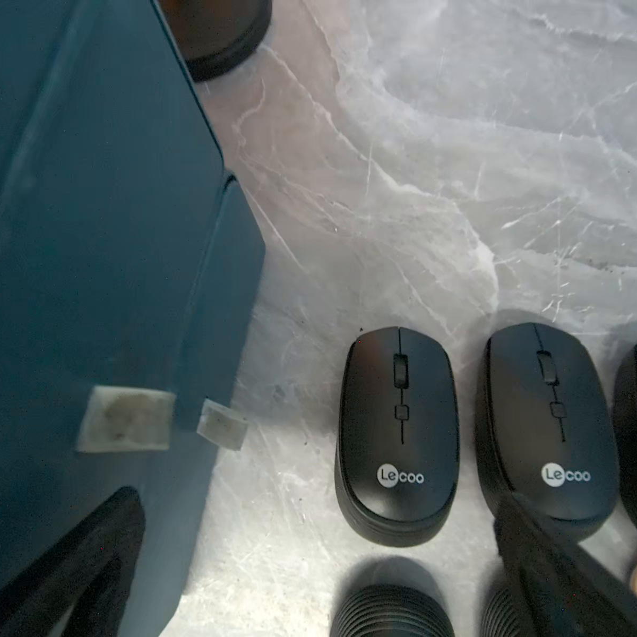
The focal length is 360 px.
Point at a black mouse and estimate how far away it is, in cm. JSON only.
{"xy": [395, 467], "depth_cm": 16.4}
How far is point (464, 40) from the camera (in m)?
0.247
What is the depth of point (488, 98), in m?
0.236
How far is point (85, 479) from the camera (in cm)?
9.1
